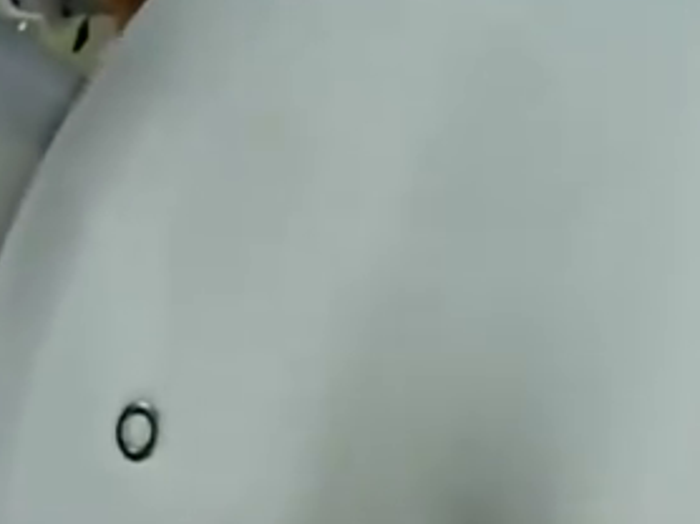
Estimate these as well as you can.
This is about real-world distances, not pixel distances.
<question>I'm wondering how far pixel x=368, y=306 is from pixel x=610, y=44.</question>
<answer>approx 13.9 cm</answer>
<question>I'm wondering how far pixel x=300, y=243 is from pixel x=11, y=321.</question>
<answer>approx 12.9 cm</answer>
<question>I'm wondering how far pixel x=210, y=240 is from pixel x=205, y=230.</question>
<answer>approx 0.5 cm</answer>
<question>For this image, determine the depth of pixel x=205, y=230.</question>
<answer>18.0 cm or so.</answer>
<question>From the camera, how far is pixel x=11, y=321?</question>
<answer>Around 19.0 cm.</answer>
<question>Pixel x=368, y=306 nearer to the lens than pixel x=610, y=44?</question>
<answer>Yes</answer>
